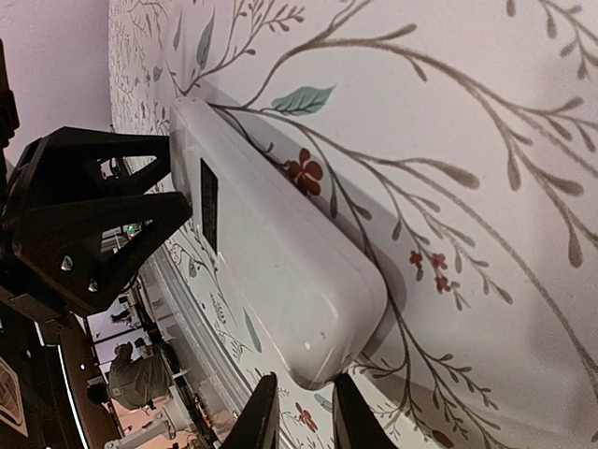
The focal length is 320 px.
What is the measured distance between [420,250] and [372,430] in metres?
0.04

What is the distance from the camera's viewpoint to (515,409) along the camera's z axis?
5.4 centimetres

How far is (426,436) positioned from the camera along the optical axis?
8.0cm

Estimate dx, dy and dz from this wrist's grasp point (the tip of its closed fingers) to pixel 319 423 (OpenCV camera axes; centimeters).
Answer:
(0.8, 4.8, 4.6)

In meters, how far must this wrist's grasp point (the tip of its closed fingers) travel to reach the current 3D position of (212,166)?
0.08

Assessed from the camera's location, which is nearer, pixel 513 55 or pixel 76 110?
pixel 513 55

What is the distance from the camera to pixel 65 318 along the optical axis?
0.425ft

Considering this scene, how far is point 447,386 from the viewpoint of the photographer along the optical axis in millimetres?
70

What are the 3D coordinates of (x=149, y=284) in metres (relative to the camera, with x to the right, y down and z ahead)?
(-0.316, 0.129, 0.607)

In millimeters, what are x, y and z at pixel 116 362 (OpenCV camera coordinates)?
(-1707, 1291, 2428)

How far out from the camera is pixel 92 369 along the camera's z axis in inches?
139.07

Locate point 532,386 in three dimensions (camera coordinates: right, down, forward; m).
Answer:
(0.050, 0.035, 0.050)

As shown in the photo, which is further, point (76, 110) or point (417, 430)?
point (76, 110)

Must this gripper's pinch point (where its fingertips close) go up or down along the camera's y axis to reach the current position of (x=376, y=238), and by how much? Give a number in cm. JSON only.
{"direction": "up", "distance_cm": 4.9}

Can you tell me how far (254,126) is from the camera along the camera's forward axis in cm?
11.2

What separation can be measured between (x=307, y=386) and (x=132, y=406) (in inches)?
119.50

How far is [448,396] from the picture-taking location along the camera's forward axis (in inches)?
2.77

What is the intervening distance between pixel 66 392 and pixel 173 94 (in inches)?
211.74

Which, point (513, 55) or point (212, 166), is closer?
point (513, 55)

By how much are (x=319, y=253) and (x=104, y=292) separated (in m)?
0.12

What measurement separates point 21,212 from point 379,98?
14.5cm

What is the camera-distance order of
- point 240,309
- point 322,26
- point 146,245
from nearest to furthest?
point 322,26, point 146,245, point 240,309

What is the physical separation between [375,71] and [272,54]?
4.2 cm

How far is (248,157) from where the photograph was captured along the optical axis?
0.10 m

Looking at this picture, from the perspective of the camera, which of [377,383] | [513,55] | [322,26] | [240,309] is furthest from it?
[240,309]

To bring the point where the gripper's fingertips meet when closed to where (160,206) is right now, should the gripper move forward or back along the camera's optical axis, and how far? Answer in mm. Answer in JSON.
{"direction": "forward", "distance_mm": 35}

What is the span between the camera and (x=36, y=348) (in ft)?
10.98
